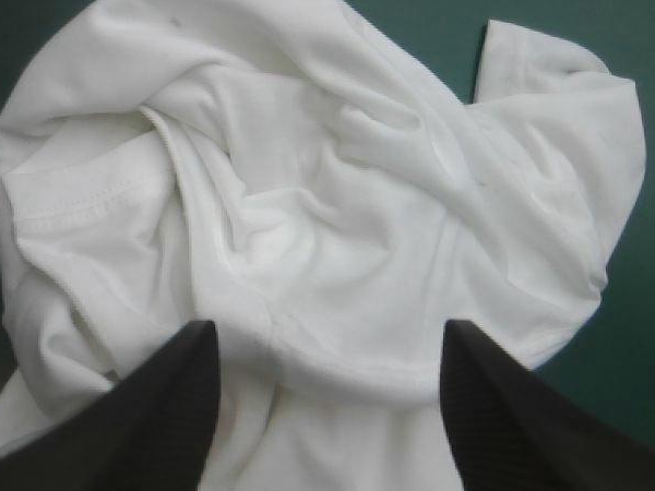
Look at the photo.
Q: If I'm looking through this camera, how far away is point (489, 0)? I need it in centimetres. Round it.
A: 27 centimetres, roughly.
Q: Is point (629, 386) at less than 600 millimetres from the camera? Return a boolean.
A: True
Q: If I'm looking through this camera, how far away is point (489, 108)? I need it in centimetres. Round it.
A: Roughly 26 centimetres from the viewpoint.
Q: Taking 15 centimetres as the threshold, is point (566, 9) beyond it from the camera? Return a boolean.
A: True
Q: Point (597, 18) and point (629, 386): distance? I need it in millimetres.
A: Just about 188 millimetres.
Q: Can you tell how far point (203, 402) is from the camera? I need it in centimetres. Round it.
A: The depth is 11 centimetres.
